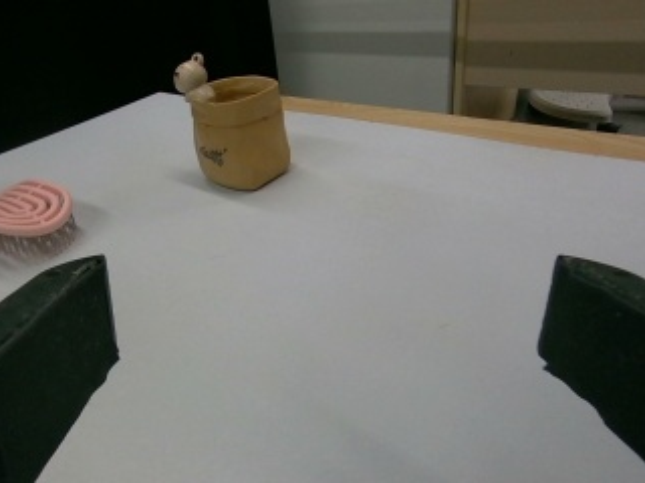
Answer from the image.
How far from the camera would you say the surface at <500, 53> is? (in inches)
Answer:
53.3 in
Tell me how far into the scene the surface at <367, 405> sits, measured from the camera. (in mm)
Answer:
190 mm
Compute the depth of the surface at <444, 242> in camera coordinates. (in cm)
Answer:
28.1 cm
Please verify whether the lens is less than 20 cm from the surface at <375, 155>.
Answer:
no
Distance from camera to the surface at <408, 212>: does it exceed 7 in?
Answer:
yes
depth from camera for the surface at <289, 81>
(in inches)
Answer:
71.3 in
